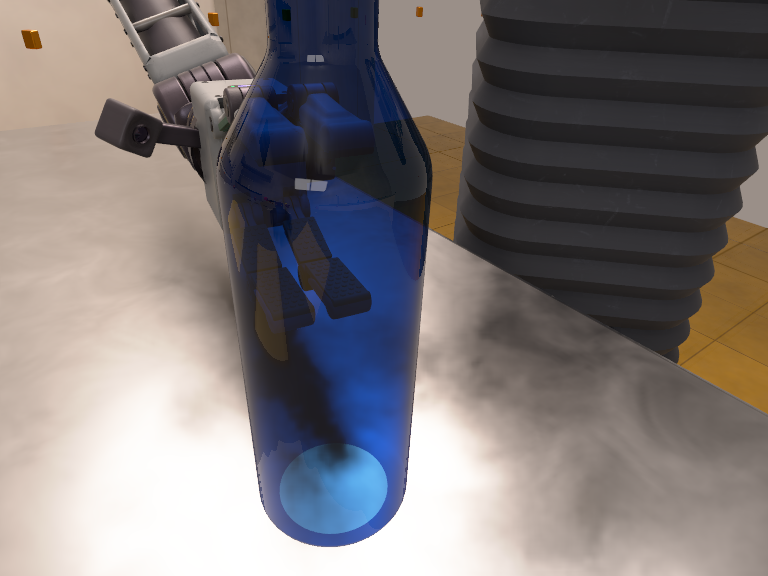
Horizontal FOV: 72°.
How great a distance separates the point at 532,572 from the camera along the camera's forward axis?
8.26 inches

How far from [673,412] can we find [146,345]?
1.008 ft

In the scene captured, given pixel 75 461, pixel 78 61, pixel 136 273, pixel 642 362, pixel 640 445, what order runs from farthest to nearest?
pixel 78 61
pixel 136 273
pixel 642 362
pixel 640 445
pixel 75 461

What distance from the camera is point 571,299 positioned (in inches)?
24.65

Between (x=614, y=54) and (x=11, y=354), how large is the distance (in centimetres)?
53.4

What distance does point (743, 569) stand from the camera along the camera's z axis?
21.4 centimetres

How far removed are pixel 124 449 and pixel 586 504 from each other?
0.714ft

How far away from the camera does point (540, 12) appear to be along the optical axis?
482mm

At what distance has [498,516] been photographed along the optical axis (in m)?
0.231

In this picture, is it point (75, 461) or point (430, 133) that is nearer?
point (75, 461)

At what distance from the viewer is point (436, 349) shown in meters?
0.330

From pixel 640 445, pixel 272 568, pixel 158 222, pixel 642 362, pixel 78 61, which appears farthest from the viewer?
pixel 78 61

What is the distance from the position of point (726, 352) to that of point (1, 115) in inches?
103.77

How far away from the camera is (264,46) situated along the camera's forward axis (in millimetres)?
2844

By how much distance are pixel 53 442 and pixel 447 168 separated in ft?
10.362

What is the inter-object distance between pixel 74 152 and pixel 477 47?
1.622 ft

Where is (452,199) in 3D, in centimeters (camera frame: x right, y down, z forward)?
(36.7, -47.4, 282.9)

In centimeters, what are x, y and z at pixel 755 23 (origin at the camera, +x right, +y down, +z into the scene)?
(32.1, -22.8, 45.7)

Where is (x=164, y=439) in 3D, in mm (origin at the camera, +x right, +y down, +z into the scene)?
(-108, 75, 261)

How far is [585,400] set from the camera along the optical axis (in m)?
0.295

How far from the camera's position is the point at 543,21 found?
1.575ft

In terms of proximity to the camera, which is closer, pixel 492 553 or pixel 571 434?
pixel 492 553

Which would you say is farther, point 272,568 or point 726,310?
point 726,310
